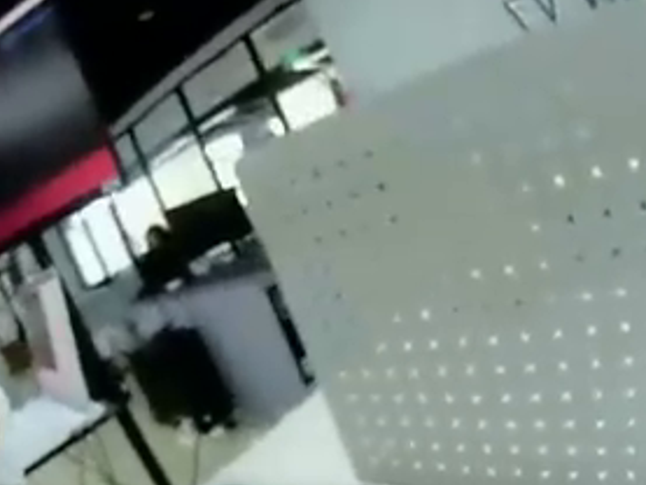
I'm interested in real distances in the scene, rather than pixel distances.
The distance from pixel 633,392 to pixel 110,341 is 4.6 m.
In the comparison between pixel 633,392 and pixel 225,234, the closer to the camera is pixel 633,392.
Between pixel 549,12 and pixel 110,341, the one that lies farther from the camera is pixel 110,341.
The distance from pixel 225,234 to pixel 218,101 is 1.9 m.
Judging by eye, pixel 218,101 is 4.4 m from the camera.
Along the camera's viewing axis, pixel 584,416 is 0.3 m out.
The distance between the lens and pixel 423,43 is 2.6 m.
